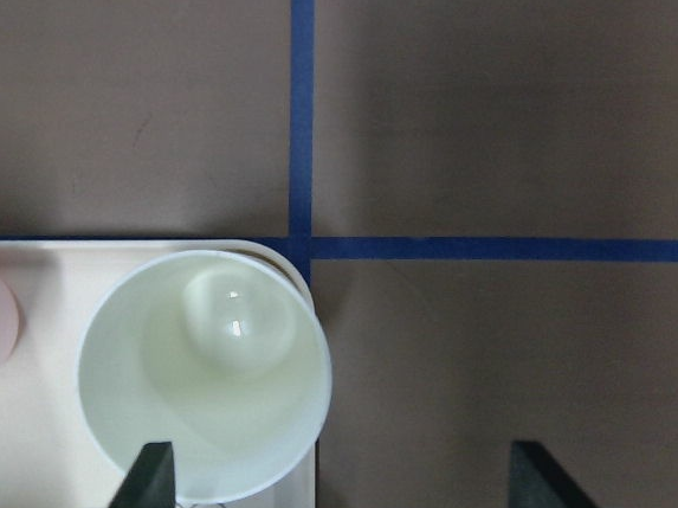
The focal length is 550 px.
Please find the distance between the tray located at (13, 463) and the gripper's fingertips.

My estimate: 175 millimetres.

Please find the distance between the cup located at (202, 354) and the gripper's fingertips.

My estimate: 103 millimetres.

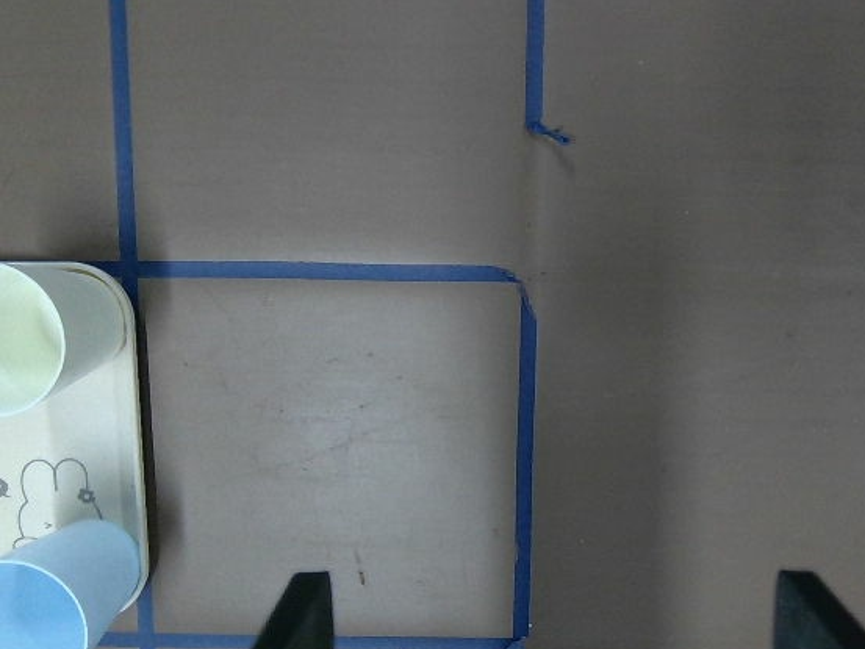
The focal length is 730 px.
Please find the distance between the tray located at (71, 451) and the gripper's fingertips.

My estimate: 400 millimetres.

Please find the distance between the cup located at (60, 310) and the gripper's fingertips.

My estimate: 312 millimetres.

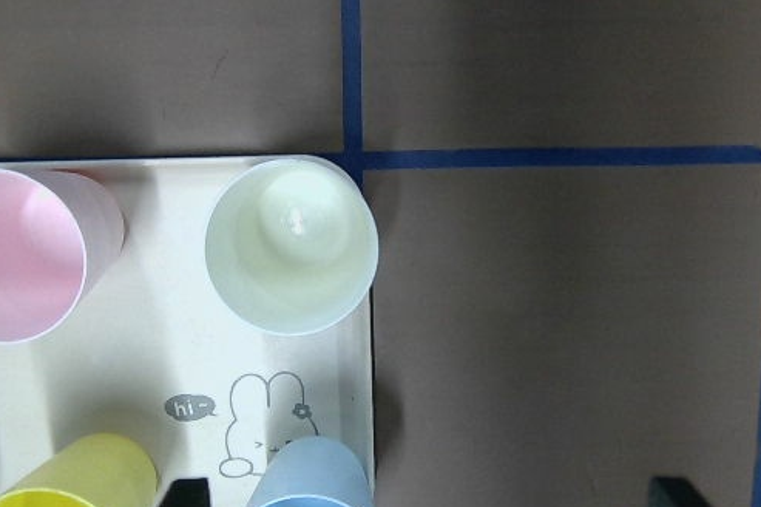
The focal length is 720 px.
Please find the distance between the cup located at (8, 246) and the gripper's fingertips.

My estimate: 286 millimetres.

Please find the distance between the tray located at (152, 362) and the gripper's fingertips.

My estimate: 275 millimetres.

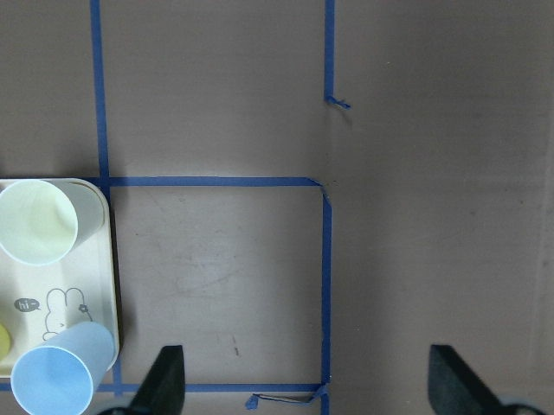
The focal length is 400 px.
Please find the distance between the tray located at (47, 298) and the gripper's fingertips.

My estimate: 397 millimetres.

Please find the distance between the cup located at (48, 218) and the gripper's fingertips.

My estimate: 380 millimetres.

